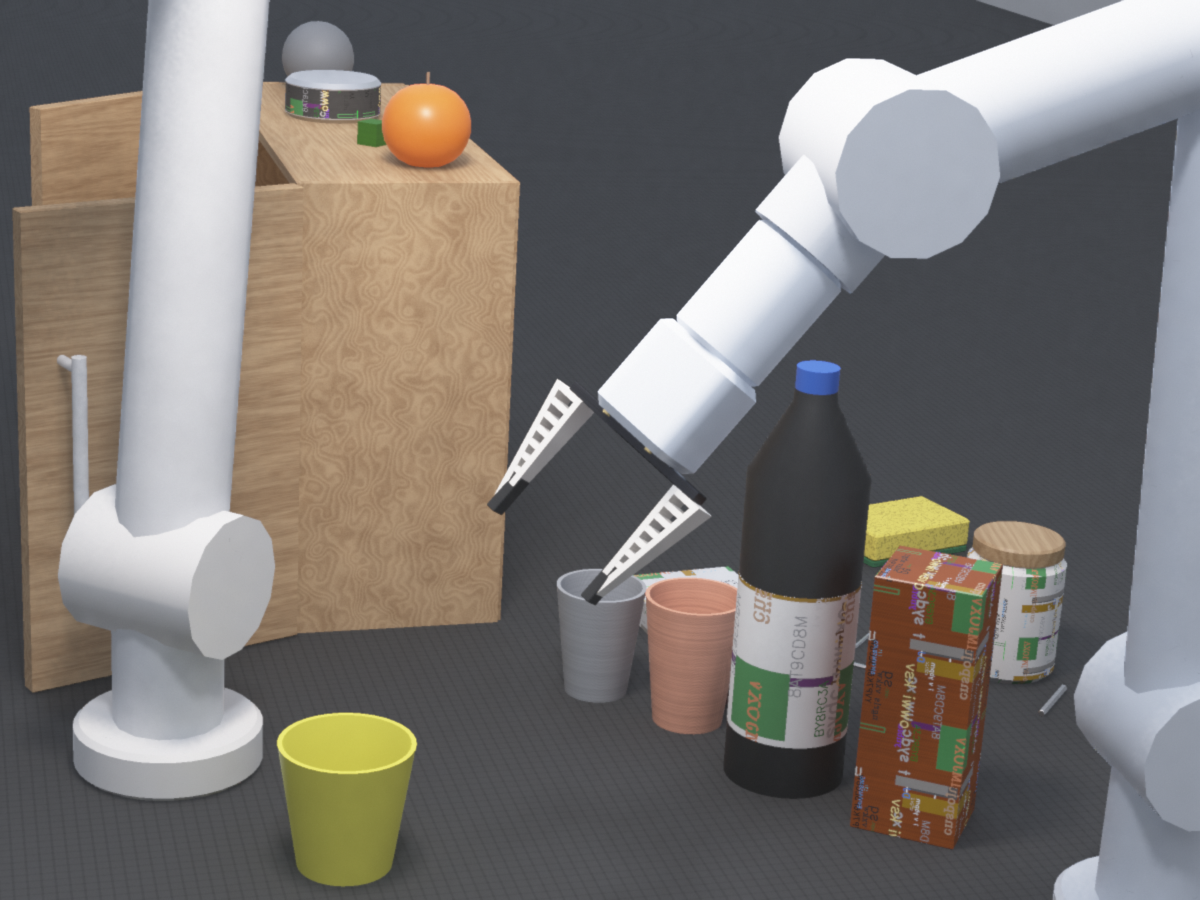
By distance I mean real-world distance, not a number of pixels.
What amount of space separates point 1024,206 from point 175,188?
7.959ft

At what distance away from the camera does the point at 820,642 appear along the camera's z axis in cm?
159.4

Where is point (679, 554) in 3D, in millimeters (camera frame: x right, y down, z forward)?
(73, 96, 2089)

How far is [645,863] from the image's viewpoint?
5.007ft

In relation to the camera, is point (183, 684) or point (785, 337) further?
point (183, 684)

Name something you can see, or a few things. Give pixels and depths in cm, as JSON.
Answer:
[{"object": "can", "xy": [332, 96], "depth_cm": 198.7}, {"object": "cup", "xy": [598, 636], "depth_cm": 174.3}]

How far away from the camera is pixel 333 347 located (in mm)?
1796

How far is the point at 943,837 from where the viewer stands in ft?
5.145

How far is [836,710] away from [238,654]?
500 mm

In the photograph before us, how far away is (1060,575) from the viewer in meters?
1.827

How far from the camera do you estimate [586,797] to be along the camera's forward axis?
1.614 metres

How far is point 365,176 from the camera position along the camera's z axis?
5.868 ft

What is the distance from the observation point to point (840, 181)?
3.948 ft

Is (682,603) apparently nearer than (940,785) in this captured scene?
No

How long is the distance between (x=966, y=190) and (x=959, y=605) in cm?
38.6

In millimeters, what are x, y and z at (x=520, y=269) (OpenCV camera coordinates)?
(-109, -247, 3102)

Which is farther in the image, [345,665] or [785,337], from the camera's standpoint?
[345,665]

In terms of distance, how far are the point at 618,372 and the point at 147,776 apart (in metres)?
0.519
